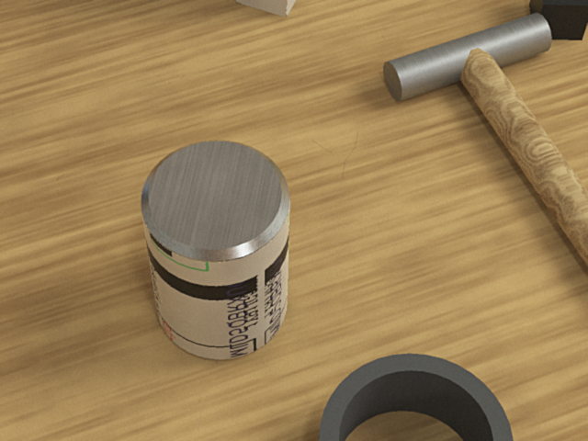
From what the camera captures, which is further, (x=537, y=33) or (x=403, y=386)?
(x=537, y=33)

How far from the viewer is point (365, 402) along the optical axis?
61.0 centimetres

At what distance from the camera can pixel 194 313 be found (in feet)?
1.99

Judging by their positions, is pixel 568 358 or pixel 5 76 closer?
pixel 568 358

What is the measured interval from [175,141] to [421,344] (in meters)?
0.20

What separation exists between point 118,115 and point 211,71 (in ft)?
0.23

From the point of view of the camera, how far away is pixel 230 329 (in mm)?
619

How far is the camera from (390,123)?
0.75 meters

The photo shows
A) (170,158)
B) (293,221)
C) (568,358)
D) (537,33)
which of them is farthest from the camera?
(537,33)

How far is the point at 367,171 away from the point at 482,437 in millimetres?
199

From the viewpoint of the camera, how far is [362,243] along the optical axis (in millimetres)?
696

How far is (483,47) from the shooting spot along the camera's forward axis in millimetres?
753

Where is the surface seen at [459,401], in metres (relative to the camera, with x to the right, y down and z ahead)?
(0.085, 0.093, 0.603)

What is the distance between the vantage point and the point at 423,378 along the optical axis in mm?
602

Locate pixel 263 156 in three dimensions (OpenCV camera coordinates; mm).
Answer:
(-16, -32, 594)

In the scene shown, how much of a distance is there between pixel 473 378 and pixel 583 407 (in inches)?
3.29

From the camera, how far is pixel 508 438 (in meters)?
0.58

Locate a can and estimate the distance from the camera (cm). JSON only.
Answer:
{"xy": [218, 247], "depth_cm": 56.2}
